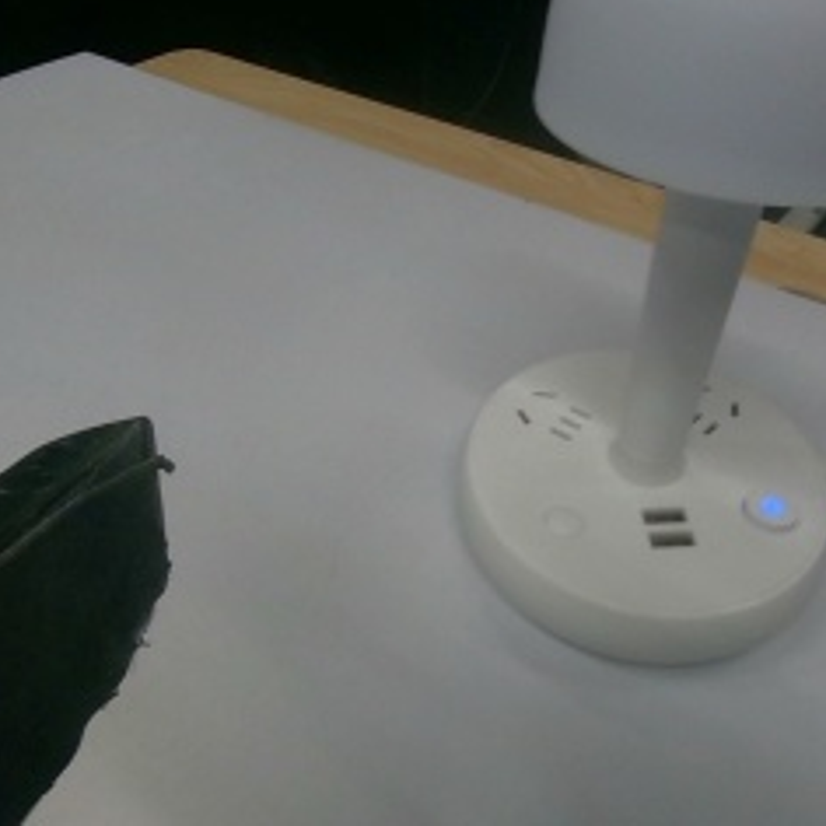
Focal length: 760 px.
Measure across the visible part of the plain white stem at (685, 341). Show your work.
Physical size ≈ 2.0 cm
Endpoints: (642, 332), (717, 349)
Size in the image = √((717 − 642)² + (349 − 332)²) = 77 px
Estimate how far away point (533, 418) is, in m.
0.26
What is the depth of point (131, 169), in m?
0.44
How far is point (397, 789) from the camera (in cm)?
19.8
